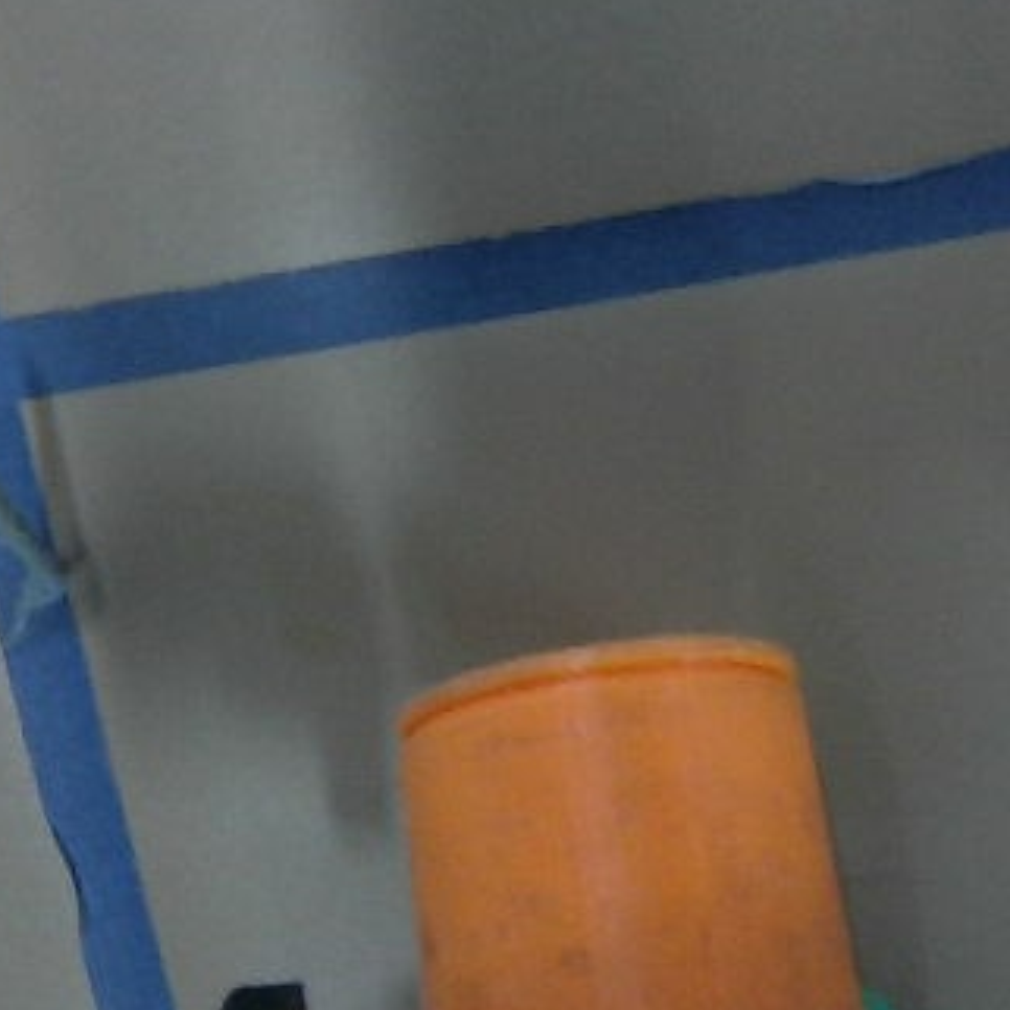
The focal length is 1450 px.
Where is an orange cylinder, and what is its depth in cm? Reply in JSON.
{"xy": [644, 1002], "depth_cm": 13.4}
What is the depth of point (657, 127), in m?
0.173
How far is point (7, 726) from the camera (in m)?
0.187
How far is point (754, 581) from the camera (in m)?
0.184
